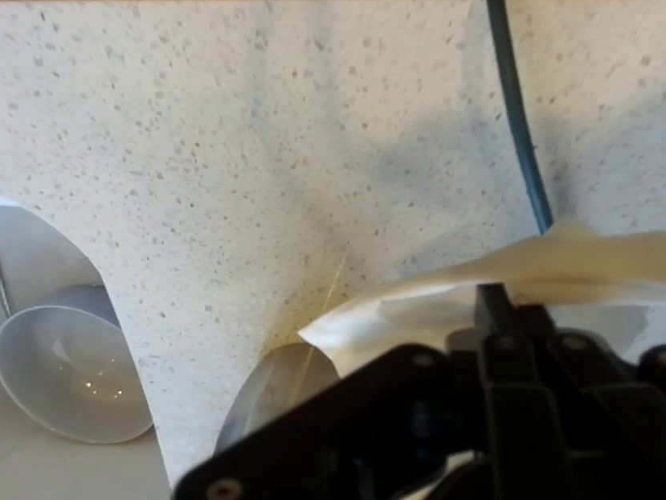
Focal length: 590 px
1. Judge whether the point at column 140, row 295 lies more than 0.18m away from the camera. (yes/no)
yes
2. Judge whether the point at column 67, row 165 lies more than 0.7m away from the camera. (yes/no)
no
3. Judge whether the point at column 202, row 272 lies more than 0.8m away from the camera. (yes/no)
no
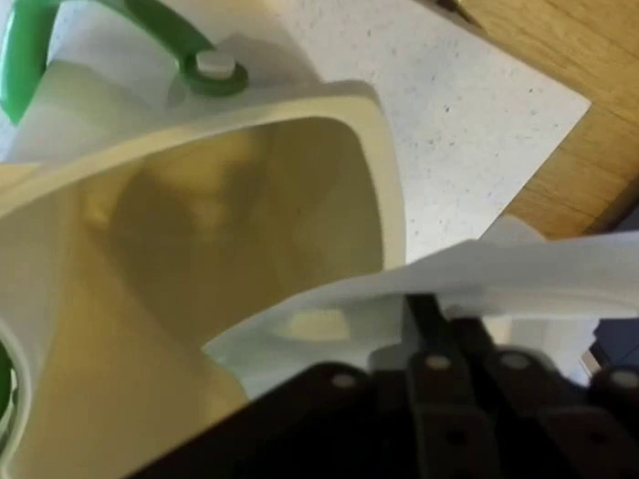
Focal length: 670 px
4. Judge whether the point at column 494, row 458 lies more than 0.05m away from the camera. (yes/no)
yes
5. Judge whether the point at column 306, row 404 lies more than 0.2m away from the camera. (yes/no)
no
6. Judge whether the point at column 68, row 169 lies more than 0.1m away from the camera. (yes/no)
yes
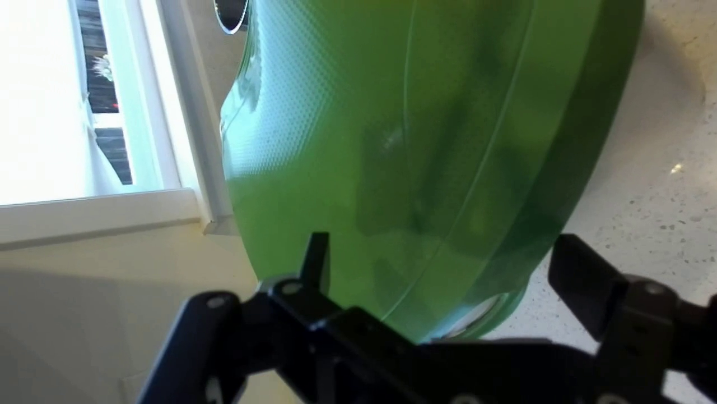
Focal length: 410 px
7. Judge whether the point at column 177, row 239 lies more than 0.3m away from the camera. (yes/no)
yes
8. Judge whether the point at column 68, row 379 lies more than 1m away from the camera. (yes/no)
no
9. Judge whether the point at column 513, row 124 lies more than 0.3m away from the camera. (yes/no)
no
